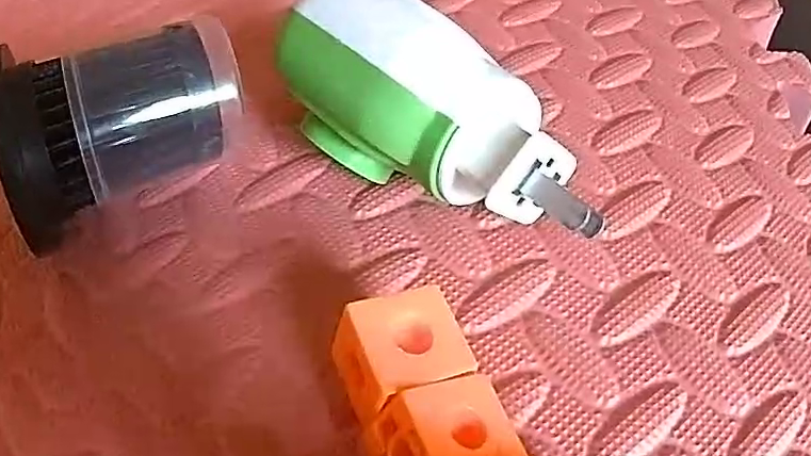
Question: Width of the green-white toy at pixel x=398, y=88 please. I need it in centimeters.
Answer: 3 centimeters.

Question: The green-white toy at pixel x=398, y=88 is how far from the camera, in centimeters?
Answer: 13 centimeters.

